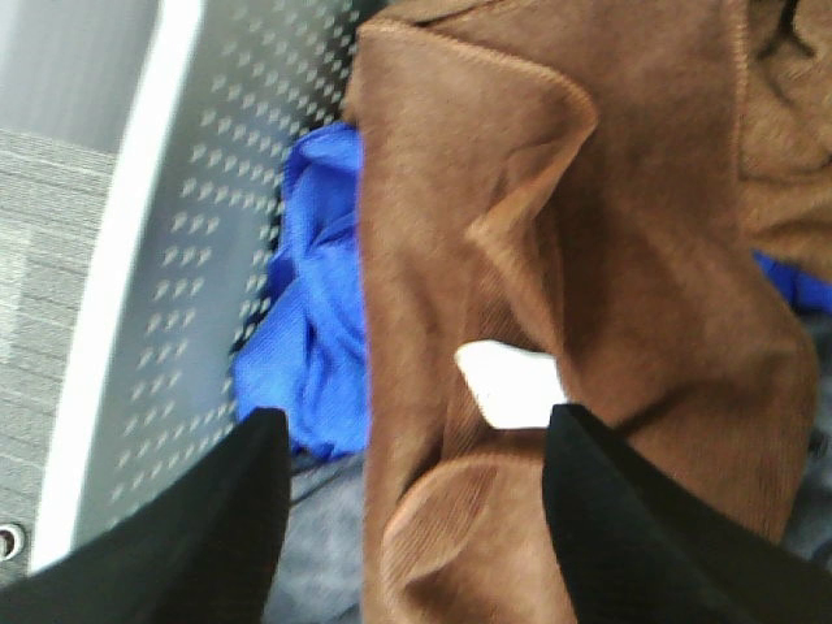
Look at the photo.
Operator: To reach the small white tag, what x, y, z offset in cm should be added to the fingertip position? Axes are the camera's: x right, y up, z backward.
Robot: (2.8, 0.3, -6.6)
